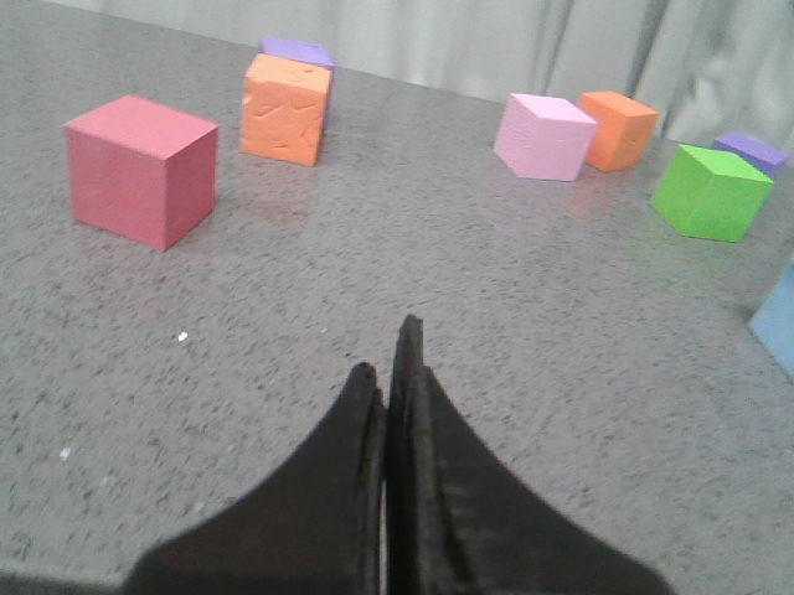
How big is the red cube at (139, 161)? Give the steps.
Physical span ≈ 8.2 cm
Endpoints: (116, 233), (159, 104)
Apparent span = √((159 - 116)² + (233 - 104)²) = 136 px
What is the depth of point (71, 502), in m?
0.221
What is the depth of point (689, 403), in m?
0.345
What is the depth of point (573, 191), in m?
0.570
